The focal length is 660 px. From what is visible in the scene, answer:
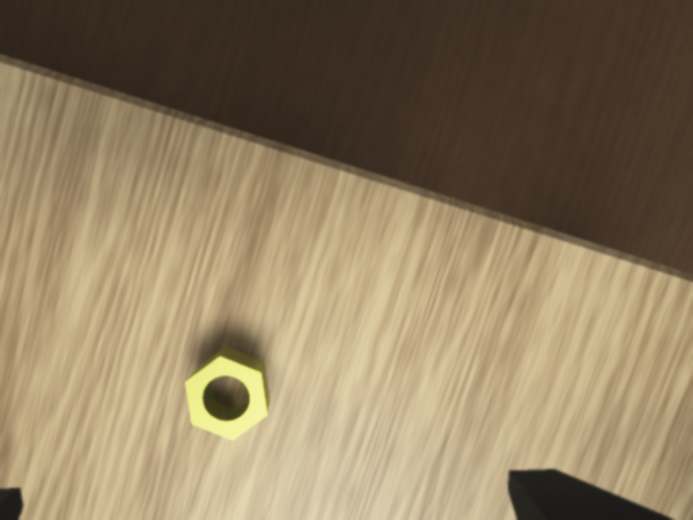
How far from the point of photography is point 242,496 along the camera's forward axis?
0.601 ft

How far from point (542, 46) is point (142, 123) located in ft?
2.73

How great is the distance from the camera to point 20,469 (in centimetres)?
18.1

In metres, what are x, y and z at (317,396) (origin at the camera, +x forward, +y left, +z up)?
(0.179, 0.008, -0.037)

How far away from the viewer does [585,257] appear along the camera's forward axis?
0.18 metres

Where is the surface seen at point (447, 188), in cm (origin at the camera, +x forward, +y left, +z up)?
(91.8, -14.0, 9.9)

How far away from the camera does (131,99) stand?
169mm

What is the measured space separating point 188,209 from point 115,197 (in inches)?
0.75

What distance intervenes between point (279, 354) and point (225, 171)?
0.166ft

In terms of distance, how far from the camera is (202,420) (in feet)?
0.56

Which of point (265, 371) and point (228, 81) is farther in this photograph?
point (228, 81)

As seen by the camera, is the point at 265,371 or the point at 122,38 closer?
the point at 265,371

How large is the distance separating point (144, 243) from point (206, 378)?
0.04 metres

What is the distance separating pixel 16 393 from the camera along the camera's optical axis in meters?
0.18

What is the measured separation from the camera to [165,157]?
0.17 m

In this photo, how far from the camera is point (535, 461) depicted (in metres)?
0.18

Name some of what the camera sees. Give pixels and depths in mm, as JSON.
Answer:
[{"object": "nut", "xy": [218, 412], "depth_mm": 174}]
